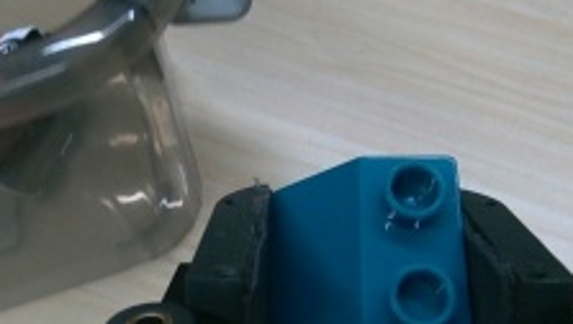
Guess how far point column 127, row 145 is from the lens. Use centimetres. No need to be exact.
~25 centimetres
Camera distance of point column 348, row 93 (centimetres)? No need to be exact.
~26 centimetres
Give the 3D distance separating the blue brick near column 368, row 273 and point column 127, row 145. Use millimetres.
~190 millimetres
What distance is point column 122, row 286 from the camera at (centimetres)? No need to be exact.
~22 centimetres
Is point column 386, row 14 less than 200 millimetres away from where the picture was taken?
No
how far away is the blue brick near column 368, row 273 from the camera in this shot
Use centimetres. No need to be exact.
~8 centimetres
